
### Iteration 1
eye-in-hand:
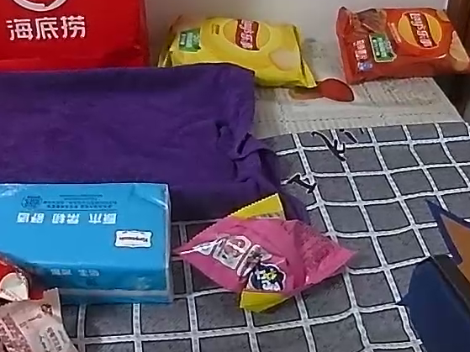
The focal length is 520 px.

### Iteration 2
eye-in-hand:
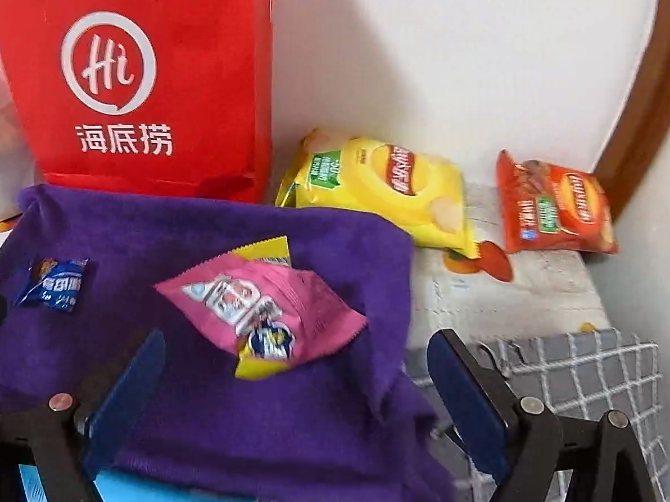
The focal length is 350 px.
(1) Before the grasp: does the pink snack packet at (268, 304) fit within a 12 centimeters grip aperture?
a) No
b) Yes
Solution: b
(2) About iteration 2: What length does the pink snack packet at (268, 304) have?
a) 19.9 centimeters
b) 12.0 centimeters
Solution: b
